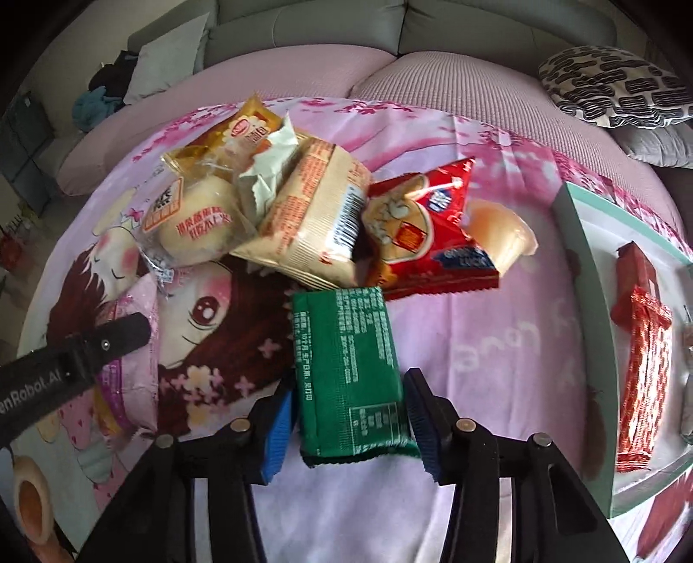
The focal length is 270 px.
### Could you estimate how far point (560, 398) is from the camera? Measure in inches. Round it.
4

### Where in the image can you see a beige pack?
(312, 221)

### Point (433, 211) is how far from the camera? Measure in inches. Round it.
4

